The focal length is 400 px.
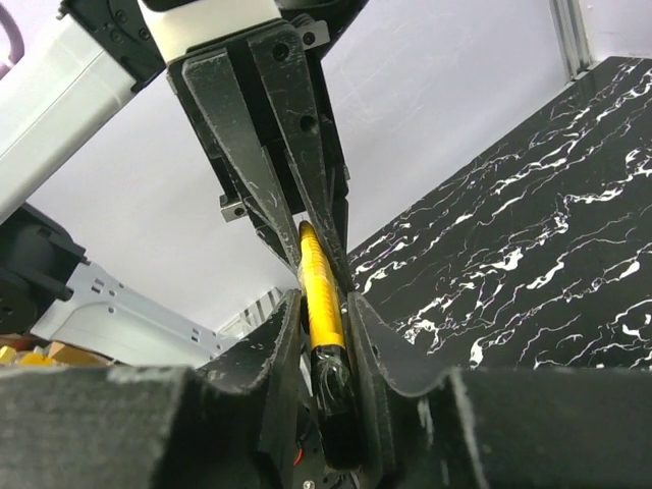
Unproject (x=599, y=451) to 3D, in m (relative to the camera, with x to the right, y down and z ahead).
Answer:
(0.020, 0.015, 0.030)

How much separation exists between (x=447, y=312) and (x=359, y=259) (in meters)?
0.217

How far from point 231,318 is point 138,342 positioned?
0.435 metres

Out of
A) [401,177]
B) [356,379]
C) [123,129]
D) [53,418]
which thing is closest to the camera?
[53,418]

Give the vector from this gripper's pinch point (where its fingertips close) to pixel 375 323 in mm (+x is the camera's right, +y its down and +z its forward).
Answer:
(14, 1, -41)

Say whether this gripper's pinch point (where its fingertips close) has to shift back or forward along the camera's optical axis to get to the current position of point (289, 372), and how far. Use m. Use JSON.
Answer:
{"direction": "back", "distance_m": 0.051}

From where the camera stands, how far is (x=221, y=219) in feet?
2.287

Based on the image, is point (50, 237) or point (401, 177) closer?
point (50, 237)

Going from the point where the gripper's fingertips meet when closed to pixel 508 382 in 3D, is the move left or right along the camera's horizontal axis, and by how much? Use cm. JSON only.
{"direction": "right", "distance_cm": 1.7}

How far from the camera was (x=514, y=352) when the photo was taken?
442mm

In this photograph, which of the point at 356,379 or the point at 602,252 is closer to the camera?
the point at 356,379

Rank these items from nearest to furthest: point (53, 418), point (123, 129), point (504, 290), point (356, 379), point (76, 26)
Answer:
point (53, 418)
point (356, 379)
point (76, 26)
point (504, 290)
point (123, 129)

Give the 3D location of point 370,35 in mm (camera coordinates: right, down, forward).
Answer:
(64, -340, 631)

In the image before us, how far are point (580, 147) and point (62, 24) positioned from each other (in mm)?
647

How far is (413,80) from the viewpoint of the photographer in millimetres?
685

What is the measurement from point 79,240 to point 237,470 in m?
0.704

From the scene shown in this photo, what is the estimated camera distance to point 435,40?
2.183 feet

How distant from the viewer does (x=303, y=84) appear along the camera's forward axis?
176 mm

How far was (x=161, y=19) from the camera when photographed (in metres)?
0.172

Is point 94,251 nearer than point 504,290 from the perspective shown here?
No

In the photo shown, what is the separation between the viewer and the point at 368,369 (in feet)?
0.257

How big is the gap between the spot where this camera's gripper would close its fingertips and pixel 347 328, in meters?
0.025

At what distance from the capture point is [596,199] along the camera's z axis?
20.44 inches

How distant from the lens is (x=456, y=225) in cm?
62.9

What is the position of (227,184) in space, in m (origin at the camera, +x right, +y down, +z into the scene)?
(-0.058, -0.036, 0.227)

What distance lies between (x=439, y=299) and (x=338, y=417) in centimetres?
48.0

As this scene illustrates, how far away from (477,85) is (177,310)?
2.287ft
